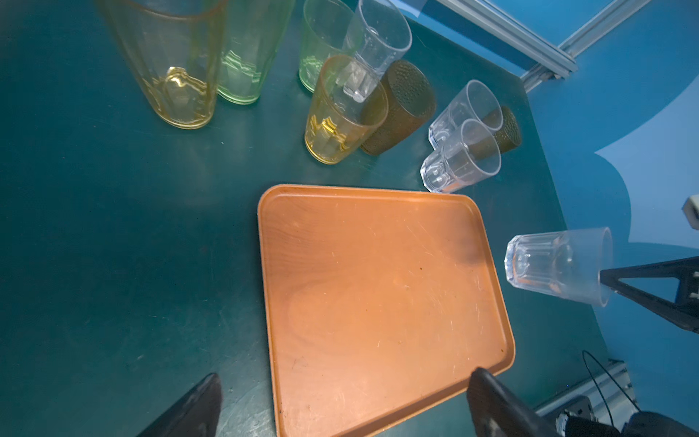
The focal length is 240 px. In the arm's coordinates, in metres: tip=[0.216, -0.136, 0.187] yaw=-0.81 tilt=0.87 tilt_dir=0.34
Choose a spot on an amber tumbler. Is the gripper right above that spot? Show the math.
Amber tumbler: at (406, 84)
Spot straight below the gripper: (264, 347)
Offset right in the picture ≈ 0.121 m
Offset up in the picture ≈ 0.273 m
Picture right, in the arm's axes = (cos(yaw), sin(yaw)) = (cos(-0.81), sin(-0.81)) = (0.689, -0.724)
Picture up, in the arm's axes = (-sin(yaw), cos(yaw)) = (0.724, 0.689)
Move = offset right * picture right + offset up * picture up = 0.121 * (0.689, -0.724) + 0.273 * (0.724, 0.689) = (0.281, 0.100) m
Target = tip + move = (0.216, -0.136) + (0.281, 0.100) = (0.497, -0.036) m
Length of the move = sqrt(0.281^2 + 0.100^2) = 0.298 m
Lined up (within 0.02 m)? 0.298 >= 0.02, so no
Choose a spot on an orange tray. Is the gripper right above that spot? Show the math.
Orange tray: at (387, 314)
Spot straight below the gripper: (264, 347)
Offset right in the picture ≈ 0.148 m
Offset up in the picture ≈ 0.031 m
Picture right, in the arm's axes = (cos(yaw), sin(yaw)) = (cos(-0.81), sin(-0.81)) = (0.689, -0.724)
Picture up, in the arm's axes = (-sin(yaw), cos(yaw)) = (0.724, 0.689)
Move = offset right * picture right + offset up * picture up = 0.148 * (0.689, -0.724) + 0.031 * (0.724, 0.689) = (0.124, -0.086) m
Target = tip + move = (0.216, -0.136) + (0.124, -0.086) = (0.340, -0.222) m
Length of the move = sqrt(0.124^2 + (-0.086)^2) = 0.151 m
Lined up (within 0.02 m)? 0.151 >= 0.02, so no
